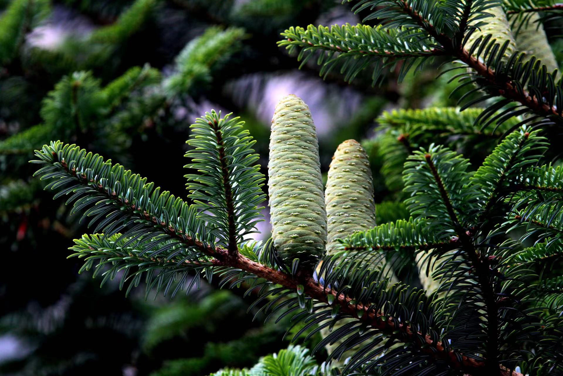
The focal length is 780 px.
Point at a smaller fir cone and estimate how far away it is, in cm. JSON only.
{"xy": [296, 184], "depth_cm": 57.1}
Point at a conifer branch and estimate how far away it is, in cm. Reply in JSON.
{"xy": [227, 189], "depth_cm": 55.3}
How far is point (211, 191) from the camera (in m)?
0.552
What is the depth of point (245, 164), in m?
0.557
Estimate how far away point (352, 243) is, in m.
0.570
